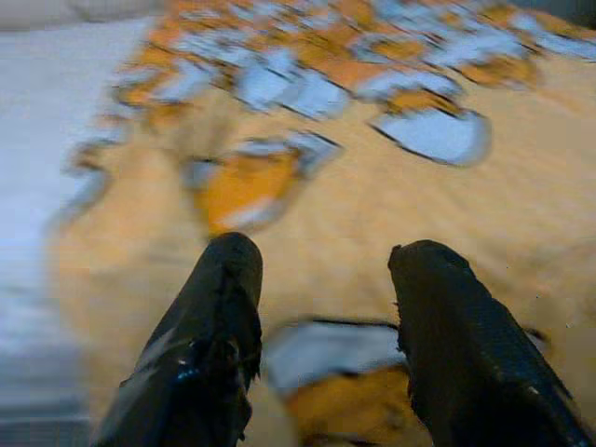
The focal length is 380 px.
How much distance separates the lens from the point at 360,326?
0.323 meters

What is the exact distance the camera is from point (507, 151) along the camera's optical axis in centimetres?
39.9

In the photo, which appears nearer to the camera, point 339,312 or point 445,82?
point 339,312

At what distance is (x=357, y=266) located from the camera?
323 millimetres

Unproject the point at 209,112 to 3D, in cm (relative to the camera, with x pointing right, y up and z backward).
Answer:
(-11.0, 13.7, -47.5)

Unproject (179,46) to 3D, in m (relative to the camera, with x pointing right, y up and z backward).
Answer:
(-0.252, 0.372, -0.800)

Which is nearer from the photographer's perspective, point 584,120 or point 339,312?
point 339,312

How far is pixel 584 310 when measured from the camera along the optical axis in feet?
1.063

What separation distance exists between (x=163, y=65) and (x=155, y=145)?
1.310 feet

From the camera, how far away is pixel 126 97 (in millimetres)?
590

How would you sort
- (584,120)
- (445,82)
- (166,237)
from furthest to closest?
1. (445,82)
2. (584,120)
3. (166,237)

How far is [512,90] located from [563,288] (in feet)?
0.964

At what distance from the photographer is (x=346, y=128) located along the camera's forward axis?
45.0cm

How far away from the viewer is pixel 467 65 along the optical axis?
571 millimetres

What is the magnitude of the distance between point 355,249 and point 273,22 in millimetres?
756

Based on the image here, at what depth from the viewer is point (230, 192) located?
0.372 metres

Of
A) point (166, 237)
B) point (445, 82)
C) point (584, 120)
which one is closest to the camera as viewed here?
point (166, 237)

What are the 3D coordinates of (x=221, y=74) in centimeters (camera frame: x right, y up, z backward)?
(-11.7, 22.5, -57.6)

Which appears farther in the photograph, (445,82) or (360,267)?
(445,82)

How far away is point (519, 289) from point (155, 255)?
304mm

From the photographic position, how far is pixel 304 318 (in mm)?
321

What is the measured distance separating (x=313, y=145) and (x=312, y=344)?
0.710ft

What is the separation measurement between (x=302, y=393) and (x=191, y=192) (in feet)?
0.702
